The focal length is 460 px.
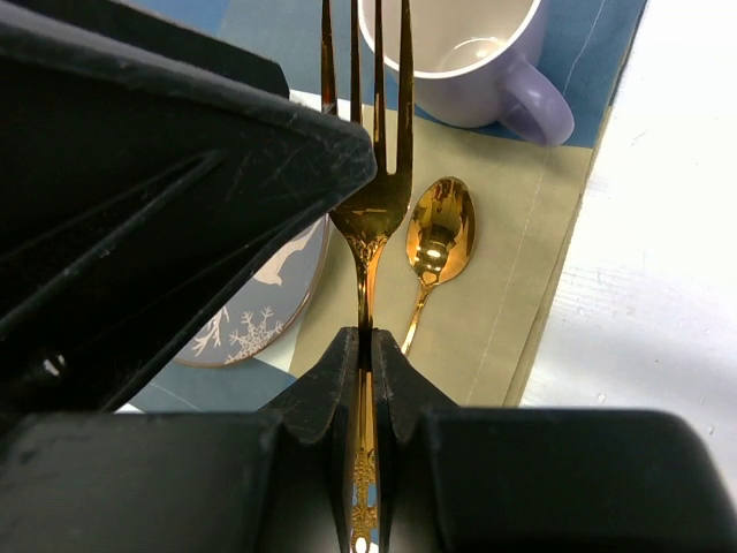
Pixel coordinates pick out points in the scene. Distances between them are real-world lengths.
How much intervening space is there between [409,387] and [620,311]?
20.6cm

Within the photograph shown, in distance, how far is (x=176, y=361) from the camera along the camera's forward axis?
1.108 ft

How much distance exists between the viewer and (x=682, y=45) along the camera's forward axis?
244 mm

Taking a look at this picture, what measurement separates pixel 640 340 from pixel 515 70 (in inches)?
6.30

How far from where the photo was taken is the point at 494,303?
272 mm

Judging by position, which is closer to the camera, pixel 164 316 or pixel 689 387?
pixel 164 316

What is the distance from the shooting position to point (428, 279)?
280mm

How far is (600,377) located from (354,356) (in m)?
0.192

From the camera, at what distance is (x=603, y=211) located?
255 mm

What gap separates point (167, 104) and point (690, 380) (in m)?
0.276

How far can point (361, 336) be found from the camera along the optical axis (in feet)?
0.451

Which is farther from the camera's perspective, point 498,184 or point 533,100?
point 498,184

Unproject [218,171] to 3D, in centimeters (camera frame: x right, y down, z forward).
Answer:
(-2.5, -1.8, 7.9)

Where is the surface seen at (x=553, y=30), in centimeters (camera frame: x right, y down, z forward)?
(11.2, -14.5, 26.6)

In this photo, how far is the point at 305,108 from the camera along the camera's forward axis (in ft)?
0.275

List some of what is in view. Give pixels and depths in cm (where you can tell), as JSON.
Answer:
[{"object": "gold fork", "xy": [369, 196]}, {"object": "blue-and-tan placemat", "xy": [507, 300], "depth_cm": 26.9}, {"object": "grey-blue patterned plate", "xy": [248, 317], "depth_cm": 32.4}]

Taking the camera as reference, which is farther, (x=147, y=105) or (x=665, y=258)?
(x=665, y=258)

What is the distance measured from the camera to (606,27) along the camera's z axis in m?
0.254
